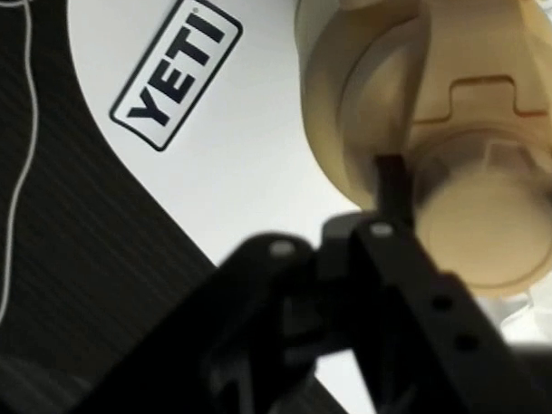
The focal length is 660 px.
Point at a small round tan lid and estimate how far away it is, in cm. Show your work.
Location: (488, 188)
Endpoints: (492, 137), (492, 295)
Size in the image = 295 - 137 = 158 px
Physical size ≈ 3.9 cm
Distance from the camera = focal length × physical size / size in the image = 660 × 3.9 / 158 = 16.3 cm
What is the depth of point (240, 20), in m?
0.406
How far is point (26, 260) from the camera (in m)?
1.364
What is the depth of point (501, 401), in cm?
7.5
